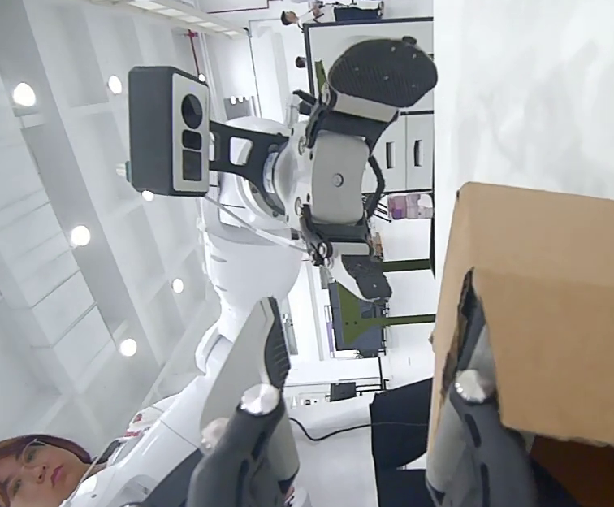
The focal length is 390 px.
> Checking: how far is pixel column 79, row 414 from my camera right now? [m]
4.67 meters
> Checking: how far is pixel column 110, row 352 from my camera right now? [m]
5.32 meters
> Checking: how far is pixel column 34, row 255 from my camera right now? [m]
4.66 meters
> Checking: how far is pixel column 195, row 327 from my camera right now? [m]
6.72 meters
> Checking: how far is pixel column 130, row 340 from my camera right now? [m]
5.59 meters
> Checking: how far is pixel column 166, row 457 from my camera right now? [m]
0.51 meters
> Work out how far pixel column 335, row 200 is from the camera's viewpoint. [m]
0.25 meters
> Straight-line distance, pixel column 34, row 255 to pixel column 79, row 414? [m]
1.85 meters
